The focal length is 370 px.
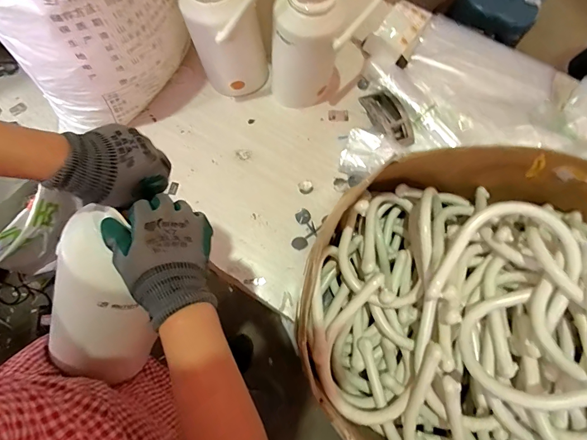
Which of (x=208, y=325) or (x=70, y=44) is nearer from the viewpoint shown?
(x=208, y=325)

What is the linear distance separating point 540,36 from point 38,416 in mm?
2797

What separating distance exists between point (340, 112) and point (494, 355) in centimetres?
66.7

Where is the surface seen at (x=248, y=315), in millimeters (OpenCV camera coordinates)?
(-179, 369, 1506)

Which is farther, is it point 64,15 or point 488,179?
point 488,179

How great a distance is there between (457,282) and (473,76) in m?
0.70

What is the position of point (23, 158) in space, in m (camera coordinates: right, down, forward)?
(-0.265, -0.061, 0.351)

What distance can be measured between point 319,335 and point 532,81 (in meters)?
0.98

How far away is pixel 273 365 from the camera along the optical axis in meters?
1.40

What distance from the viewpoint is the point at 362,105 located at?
3.364 ft

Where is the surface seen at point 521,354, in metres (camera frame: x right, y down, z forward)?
(0.363, 0.210, 0.625)

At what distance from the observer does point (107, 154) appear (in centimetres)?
38.8

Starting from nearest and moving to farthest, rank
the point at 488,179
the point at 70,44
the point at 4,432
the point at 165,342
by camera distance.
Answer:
the point at 4,432, the point at 165,342, the point at 70,44, the point at 488,179

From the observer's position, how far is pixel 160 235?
15.52 inches

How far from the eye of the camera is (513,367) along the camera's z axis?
62.3 cm

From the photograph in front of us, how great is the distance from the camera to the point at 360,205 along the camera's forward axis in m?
0.63

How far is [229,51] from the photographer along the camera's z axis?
867mm

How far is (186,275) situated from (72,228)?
0.18 metres

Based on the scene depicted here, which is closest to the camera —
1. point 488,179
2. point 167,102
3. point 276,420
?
point 488,179

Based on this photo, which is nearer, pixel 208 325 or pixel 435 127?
pixel 208 325

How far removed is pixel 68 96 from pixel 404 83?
85.3cm

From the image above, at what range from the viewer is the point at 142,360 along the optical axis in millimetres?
647

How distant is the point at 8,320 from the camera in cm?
148.9
